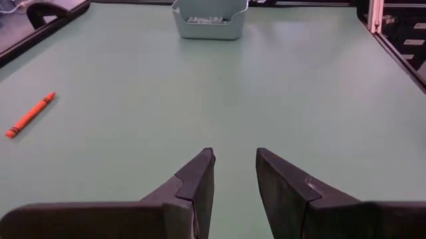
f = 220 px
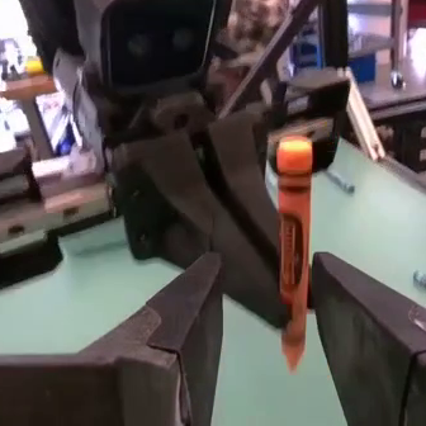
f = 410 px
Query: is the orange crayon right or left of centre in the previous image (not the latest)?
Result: left
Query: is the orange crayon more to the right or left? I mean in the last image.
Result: right
